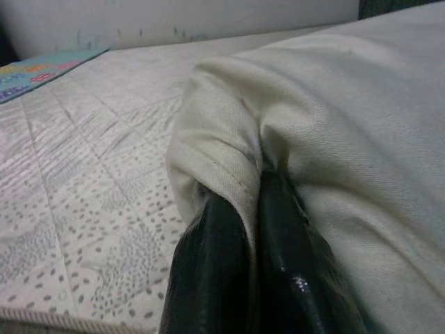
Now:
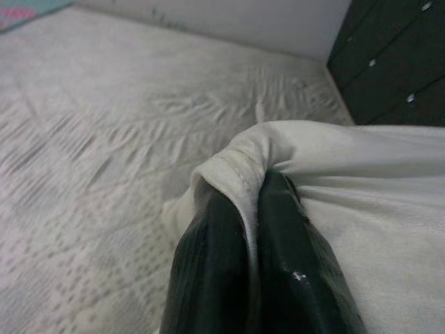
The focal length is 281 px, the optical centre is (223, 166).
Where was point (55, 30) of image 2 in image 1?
[94, 67]
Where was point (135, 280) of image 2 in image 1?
[146, 215]
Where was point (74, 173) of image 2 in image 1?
[96, 147]
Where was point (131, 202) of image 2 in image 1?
[148, 157]
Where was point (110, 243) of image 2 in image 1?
[124, 189]
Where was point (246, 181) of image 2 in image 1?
moved
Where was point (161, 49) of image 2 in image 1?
[183, 55]
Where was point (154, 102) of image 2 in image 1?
[175, 88]
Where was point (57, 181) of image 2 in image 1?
[81, 155]
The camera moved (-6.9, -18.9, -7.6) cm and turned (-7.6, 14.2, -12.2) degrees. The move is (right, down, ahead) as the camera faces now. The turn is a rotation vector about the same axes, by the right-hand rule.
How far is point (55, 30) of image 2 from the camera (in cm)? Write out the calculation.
Same point in image 1: (94, 67)
Lens distortion: small
With the camera's turn undone = (94, 67) rotated by (7.6, -14.2, 12.2) degrees = (19, -38)
Disparity in y = -38 - 30 = -68 px
Pixels from centre = -38 - 166 = -204 px
Depth = (focal length × move down - pixels from centre × move ahead) / disparity = (281 × (-18.9) - (-204) × (-7.6)) / (-68) = (-5310.9 - 1550.4) / (-68) = -6861.3 / (-68) = 100.9 cm
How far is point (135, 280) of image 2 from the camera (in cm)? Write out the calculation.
Same point in image 1: (146, 215)
Lens distortion: small
With the camera's turn undone = (146, 215) rotated by (7.6, -14.2, 12.2) degrees = (60, 154)
Disparity in y = 154 - 280 = -126 px
Pixels from centre = 154 - 166 = -12 px
Depth = (focal length × move down - pixels from centre × move ahead) / disparity = (281 × (-18.9) - (-12) × (-7.6)) / (-126) = (-5310.9 - 91.2) / (-126) = -5402.1 / (-126) = 42.9 cm
